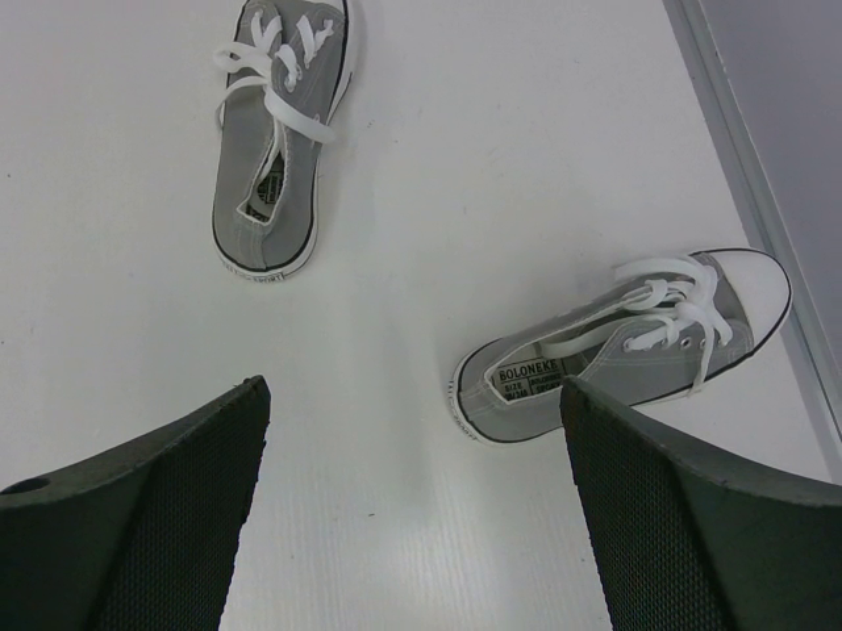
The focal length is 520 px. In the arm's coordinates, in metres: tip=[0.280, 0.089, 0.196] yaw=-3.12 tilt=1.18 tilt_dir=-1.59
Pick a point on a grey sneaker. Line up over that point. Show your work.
Grey sneaker: at (686, 318)
Spot straight below the gripper: (383, 439)
Offset right in the picture: about 0.170 m
Offset up in the picture: about 0.062 m
Picture right, in the arm's axes = (cos(yaw), sin(yaw)) = (cos(-3.12), sin(-3.12)) = (-1.000, -0.022)
Picture up, in the arm's axes = (-sin(yaw), cos(yaw)) = (0.022, -1.000)
Move = offset right * picture right + offset up * picture up = 0.170 * (-1.000, -0.022) + 0.062 * (0.022, -1.000) = (-0.169, -0.066) m
Target = tip + move = (0.280, 0.089) + (-0.169, -0.066) = (0.111, 0.023) m
Distance to move = sqrt((-0.169)^2 + (-0.066)^2) = 0.181 m
Lined up before moving (within 0.02 m)? 0.181 >= 0.02, so no
